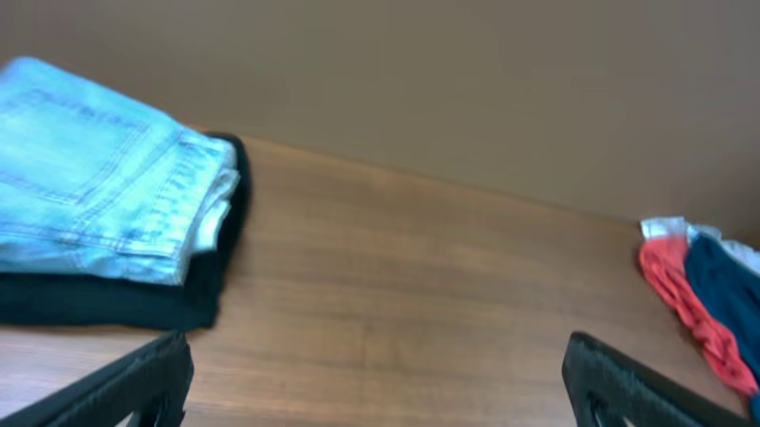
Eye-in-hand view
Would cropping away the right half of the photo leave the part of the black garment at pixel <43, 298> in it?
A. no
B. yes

B. yes

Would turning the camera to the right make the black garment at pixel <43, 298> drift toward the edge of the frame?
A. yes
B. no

A. yes

